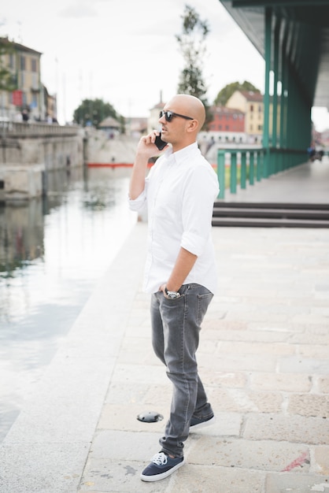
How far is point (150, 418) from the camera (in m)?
3.842
